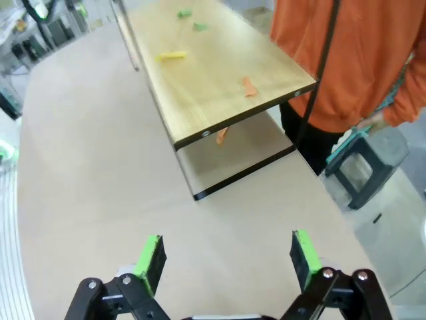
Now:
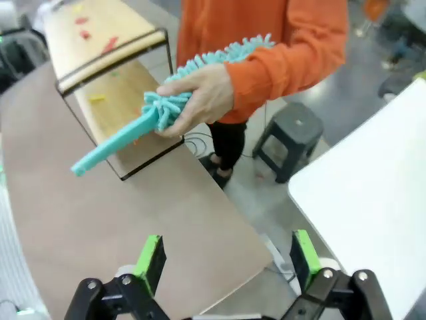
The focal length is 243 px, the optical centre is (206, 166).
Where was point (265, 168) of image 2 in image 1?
[339, 190]
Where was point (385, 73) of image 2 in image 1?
out of view
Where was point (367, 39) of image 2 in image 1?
out of view
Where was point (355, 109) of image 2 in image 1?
out of view
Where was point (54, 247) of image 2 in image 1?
[59, 278]
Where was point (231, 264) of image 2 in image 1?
out of view
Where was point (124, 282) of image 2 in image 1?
on the gripper
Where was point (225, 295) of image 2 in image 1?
out of view
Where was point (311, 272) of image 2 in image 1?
on the gripper
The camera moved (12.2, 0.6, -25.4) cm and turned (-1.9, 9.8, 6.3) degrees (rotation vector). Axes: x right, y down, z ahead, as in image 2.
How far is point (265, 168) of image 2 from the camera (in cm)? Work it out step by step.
Same point in image 1: (339, 190)
Lens distortion: too large to triangulate
Depth by eye ≈ 151.7 cm
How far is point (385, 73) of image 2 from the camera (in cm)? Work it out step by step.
Same point in image 1: out of view, so can't triangulate
Depth by eye ≈ 176.0 cm
